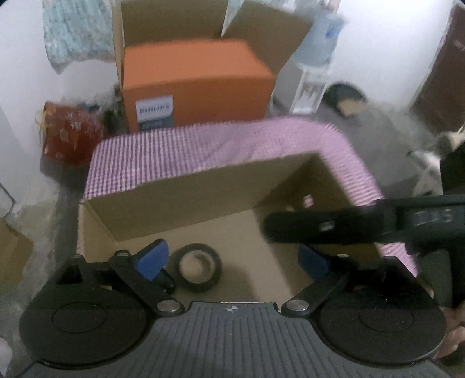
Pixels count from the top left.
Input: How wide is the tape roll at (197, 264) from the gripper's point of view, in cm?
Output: Around 6.3 cm
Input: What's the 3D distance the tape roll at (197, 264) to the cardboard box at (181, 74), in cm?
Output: Around 44.8 cm
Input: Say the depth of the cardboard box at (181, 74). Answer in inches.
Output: Around 18.9 in
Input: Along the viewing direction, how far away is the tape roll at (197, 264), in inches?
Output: Around 10.7 in
